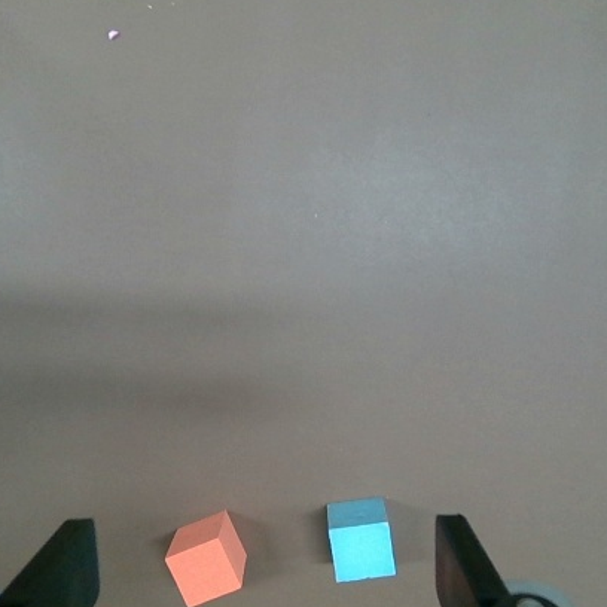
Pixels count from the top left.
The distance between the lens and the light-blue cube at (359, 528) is 0.57 m.
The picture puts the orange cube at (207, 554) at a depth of 0.57 m.
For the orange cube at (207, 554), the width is 0.08 m.
